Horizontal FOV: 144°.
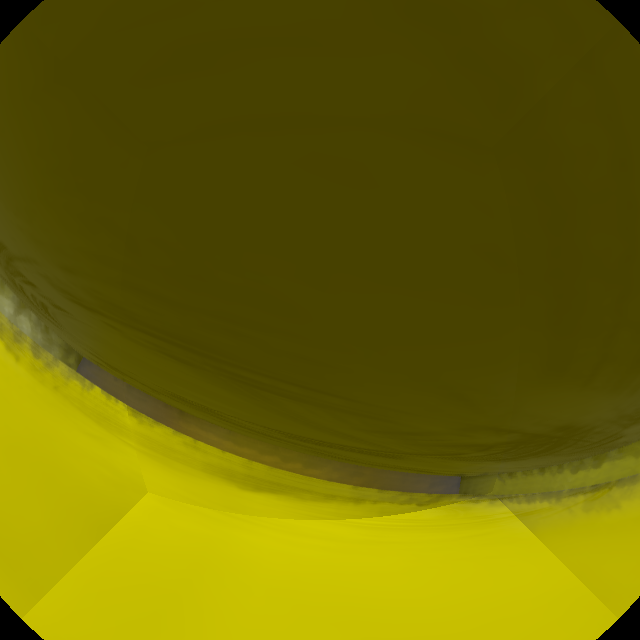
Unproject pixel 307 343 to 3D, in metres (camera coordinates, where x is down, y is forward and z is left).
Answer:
(0.019, 0.201, 0.010)

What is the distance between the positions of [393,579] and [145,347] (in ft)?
1.511

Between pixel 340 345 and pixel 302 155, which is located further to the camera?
pixel 340 345

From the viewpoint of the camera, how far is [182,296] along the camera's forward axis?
0.188 meters

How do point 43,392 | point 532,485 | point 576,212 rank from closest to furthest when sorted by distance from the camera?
point 576,212 < point 43,392 < point 532,485

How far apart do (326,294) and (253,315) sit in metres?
0.067

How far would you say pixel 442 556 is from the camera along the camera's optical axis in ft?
0.435

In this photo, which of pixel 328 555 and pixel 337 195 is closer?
pixel 337 195

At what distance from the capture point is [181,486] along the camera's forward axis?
203 millimetres

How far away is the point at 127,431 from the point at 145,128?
531 mm

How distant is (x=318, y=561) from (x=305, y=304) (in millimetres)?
177

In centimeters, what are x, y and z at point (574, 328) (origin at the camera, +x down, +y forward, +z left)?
(0.6, 10.6, -16.5)

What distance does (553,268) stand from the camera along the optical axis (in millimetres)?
84

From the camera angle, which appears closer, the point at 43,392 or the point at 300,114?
the point at 300,114

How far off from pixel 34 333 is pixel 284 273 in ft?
7.340

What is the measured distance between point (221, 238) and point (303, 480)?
1.173m

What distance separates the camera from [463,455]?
56.5 centimetres

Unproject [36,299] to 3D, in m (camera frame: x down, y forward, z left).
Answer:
(-0.072, 0.486, 0.990)

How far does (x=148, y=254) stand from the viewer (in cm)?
15.1

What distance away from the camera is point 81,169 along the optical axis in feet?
0.295

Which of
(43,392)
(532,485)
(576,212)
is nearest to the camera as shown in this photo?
(576,212)

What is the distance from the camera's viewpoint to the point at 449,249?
3.87 inches

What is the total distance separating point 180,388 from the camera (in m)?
0.626
